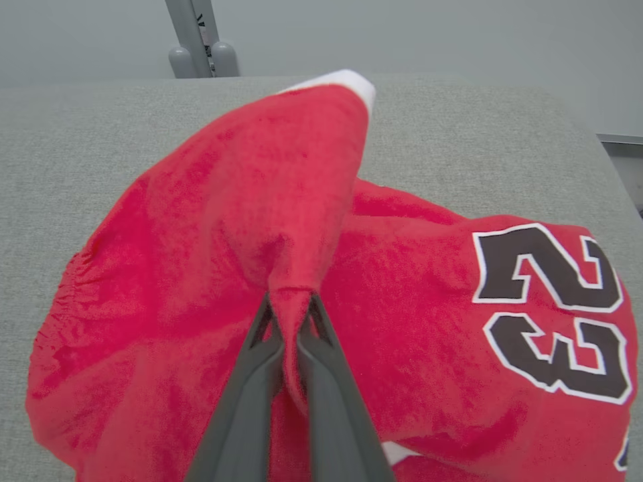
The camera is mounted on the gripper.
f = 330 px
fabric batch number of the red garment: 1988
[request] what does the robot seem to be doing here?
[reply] Looks like it's gripping and lifting a piece of clothing, maybe to fold or spread it.
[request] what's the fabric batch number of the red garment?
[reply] 1988
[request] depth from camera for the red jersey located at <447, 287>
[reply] That's 7 in.
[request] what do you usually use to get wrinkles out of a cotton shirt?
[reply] an iron
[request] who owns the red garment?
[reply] can't tell from the photo
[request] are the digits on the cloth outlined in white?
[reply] yes, white outline
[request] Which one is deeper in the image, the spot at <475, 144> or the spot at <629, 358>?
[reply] The spot at <475, 144> is deeper.
